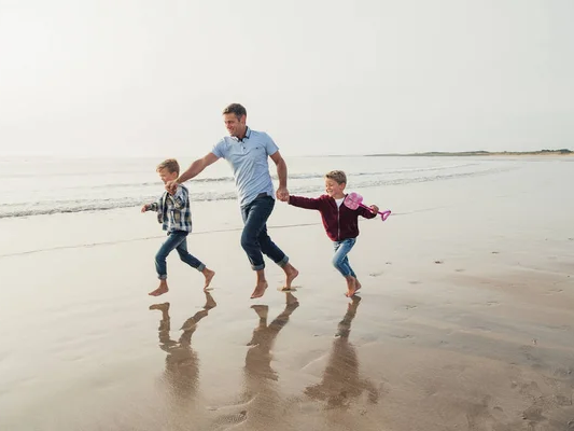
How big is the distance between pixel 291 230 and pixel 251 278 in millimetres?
3855

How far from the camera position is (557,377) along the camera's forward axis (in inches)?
123

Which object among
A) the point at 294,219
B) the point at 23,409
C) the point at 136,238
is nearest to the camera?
the point at 23,409

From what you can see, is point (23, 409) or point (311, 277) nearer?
point (23, 409)

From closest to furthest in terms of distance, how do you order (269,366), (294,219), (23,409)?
(23,409), (269,366), (294,219)

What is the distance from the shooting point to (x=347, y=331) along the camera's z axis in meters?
4.18

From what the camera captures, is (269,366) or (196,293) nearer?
(269,366)

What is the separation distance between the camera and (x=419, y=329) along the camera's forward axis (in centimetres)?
415

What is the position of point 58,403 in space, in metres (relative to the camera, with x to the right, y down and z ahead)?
(-1.47, 1.21, 2.95)

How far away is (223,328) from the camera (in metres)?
4.34

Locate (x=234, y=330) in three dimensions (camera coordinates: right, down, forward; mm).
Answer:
(-493, 1072, 4280)

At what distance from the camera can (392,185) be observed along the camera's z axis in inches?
886

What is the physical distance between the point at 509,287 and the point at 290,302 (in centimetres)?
264

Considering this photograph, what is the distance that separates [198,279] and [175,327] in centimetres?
176

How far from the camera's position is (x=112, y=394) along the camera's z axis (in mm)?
3048

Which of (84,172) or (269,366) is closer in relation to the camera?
(269,366)

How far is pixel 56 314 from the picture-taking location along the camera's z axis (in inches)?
187

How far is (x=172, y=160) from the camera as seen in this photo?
5.81 meters

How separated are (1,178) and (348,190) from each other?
71.9 ft

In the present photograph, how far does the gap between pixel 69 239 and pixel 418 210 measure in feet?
29.3

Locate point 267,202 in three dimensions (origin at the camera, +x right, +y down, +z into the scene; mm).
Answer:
(-222, -154, 5248)

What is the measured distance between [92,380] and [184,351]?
0.75 m

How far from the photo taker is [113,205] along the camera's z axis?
14611 millimetres
